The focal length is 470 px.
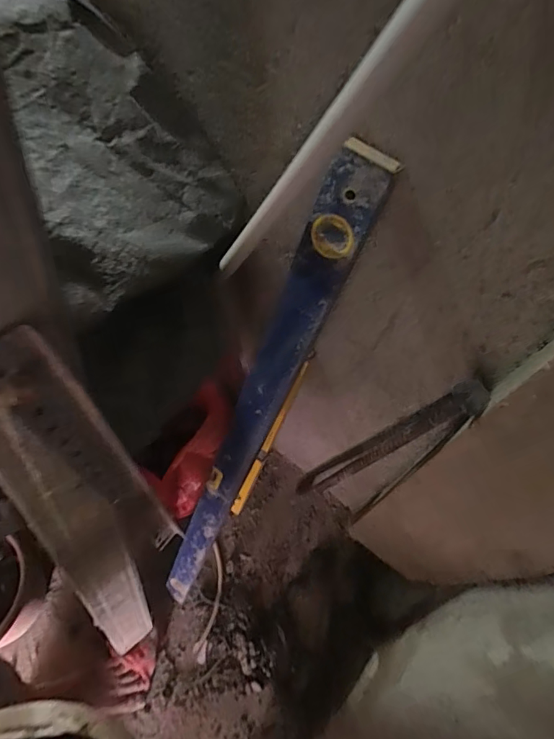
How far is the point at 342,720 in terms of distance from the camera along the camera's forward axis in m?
0.912

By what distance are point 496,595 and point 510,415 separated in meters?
0.396

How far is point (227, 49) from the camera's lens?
15.78 inches

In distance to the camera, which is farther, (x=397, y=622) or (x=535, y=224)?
(x=397, y=622)

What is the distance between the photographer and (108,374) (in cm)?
48.1

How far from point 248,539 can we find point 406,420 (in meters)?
0.613

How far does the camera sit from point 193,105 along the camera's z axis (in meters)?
0.470

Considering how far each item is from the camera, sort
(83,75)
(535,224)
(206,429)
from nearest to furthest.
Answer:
(535,224)
(83,75)
(206,429)

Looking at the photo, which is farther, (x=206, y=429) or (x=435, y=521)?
(x=206, y=429)

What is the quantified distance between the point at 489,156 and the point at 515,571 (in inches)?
21.76

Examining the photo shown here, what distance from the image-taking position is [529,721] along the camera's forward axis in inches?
17.05

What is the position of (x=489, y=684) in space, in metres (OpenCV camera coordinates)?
(0.242, 0.358, 0.538)

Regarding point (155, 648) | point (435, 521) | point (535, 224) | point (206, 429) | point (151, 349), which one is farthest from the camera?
point (155, 648)

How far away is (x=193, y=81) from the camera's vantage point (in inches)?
17.97

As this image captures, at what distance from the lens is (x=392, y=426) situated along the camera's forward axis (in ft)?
2.288

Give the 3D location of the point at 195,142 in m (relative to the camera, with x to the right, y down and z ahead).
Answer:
(-0.085, -0.236, 0.492)

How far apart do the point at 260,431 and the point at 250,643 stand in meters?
0.644

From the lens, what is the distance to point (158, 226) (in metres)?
0.484

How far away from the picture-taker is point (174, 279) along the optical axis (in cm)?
50.5

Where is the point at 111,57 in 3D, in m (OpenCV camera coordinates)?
(-0.154, -0.290, 0.441)

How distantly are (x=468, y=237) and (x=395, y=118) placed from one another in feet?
0.349

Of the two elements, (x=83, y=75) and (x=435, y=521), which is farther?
(x=435, y=521)

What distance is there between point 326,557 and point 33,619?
0.645m
